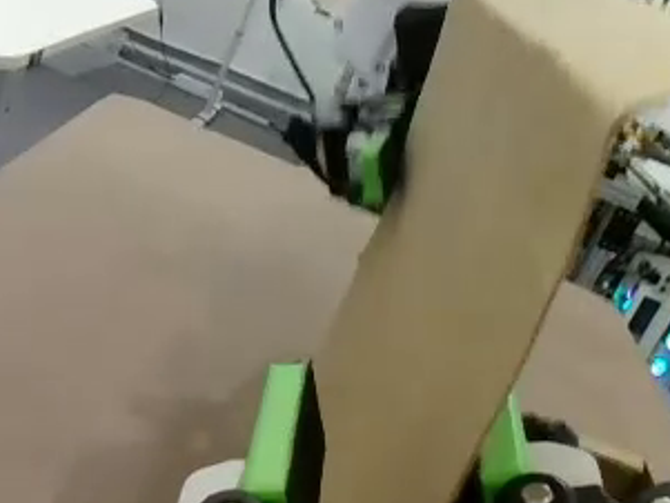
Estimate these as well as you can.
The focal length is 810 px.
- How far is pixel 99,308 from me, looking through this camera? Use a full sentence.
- Pixel 99,308 is at a depth of 47.1 centimeters.
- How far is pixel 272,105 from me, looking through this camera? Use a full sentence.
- Pixel 272,105 is at a depth of 363.4 centimeters.
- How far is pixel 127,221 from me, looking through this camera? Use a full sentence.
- Pixel 127,221 is at a depth of 57.8 centimeters.
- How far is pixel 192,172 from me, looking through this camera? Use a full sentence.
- Pixel 192,172 is at a depth of 70.9 centimeters.
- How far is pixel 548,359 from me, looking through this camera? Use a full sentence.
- Pixel 548,359 is at a depth of 67.7 centimeters.
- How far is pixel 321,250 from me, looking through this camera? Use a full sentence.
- Pixel 321,250 is at a depth of 68.2 centimeters.
